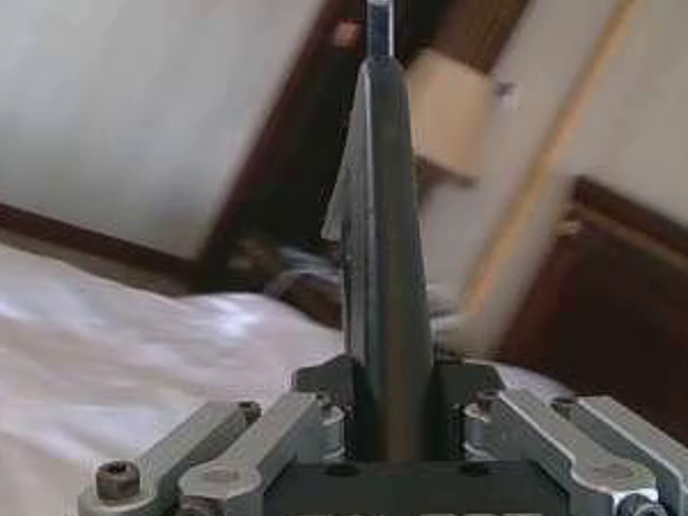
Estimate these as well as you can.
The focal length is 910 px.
From the camera's point of view, which is nearer: the spot at pixel <74, 368> or the spot at pixel <519, 225>? Answer in a sentence.

Depth-wise, of the spot at pixel <74, 368> and the spot at pixel <519, 225>, the nearer is the spot at pixel <74, 368>.

How far off is the spot at pixel <496, 157> from whoever took this picture? [metres] Answer in a sentence.

From where the picture was taken, the spot at pixel <496, 157> is about 2.85 meters away.

Which is nearer in depth, the spot at pixel <636, 1> or the spot at pixel <161, 397>? Answer in a sentence.

Of the two, the spot at pixel <636, 1> and the spot at pixel <161, 397>, the one nearest the camera is the spot at pixel <161, 397>.

i need the depth for the spot at pixel <246, 285>
[metres] Answer in a sentence.

Along the camera's viewing axis, the spot at pixel <246, 285> is 2.70 meters out.

